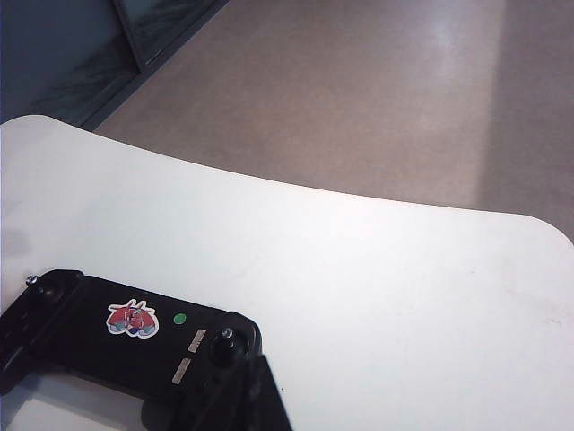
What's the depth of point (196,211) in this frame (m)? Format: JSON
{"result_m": 0.439}
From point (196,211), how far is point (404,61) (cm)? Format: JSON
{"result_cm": 157.7}
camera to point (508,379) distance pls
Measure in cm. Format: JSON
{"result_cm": 31.2}
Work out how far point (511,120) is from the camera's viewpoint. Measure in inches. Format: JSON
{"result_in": 58.1}
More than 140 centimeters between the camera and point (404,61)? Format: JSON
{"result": true}
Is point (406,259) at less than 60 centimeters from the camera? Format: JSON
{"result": true}
